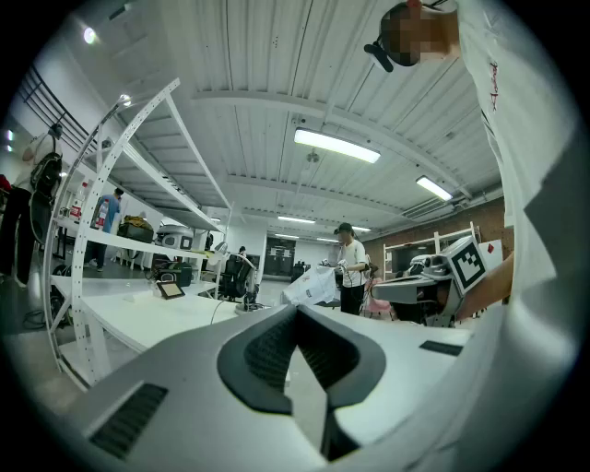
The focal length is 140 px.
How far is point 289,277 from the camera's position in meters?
4.683

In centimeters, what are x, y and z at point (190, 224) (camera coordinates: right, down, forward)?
(-149.2, -12.6, 174.9)

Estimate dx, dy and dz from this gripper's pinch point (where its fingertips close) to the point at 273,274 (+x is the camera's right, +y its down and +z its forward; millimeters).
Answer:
(-693, 1351, 4497)

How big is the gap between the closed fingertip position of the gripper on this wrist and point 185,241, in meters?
1.664

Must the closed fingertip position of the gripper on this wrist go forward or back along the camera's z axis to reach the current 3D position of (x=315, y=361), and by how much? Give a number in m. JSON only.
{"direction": "back", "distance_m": 0.042}

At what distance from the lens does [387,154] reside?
6.304 feet

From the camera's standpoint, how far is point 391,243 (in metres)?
4.486

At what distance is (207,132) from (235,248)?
11.837ft

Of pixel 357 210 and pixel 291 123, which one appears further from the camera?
pixel 357 210

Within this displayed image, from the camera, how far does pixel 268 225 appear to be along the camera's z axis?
484.2 centimetres

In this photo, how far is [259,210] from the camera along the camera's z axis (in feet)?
15.734

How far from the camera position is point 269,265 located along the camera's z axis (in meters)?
4.630

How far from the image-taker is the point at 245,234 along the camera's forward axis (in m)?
4.721

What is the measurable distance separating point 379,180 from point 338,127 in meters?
1.657

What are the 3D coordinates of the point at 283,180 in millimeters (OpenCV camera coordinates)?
(-229, -1221, 3081)

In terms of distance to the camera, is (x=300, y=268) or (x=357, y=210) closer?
(x=357, y=210)

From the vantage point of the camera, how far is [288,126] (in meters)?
1.727

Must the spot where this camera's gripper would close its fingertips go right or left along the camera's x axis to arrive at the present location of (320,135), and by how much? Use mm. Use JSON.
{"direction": "right", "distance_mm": 313}

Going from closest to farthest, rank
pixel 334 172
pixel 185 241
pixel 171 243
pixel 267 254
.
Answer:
pixel 171 243, pixel 185 241, pixel 334 172, pixel 267 254

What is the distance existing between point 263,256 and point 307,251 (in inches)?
61.43

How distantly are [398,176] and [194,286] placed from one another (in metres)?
3.977

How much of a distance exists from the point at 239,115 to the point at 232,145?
0.642 metres

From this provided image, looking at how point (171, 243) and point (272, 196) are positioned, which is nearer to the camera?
point (171, 243)

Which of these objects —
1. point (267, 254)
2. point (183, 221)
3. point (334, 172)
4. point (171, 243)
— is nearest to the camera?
point (171, 243)

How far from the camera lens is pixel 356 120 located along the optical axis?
1.341 meters

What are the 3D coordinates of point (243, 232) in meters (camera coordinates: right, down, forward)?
(-1.735, -0.013, 4.713)

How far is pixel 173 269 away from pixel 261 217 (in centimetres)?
388.5
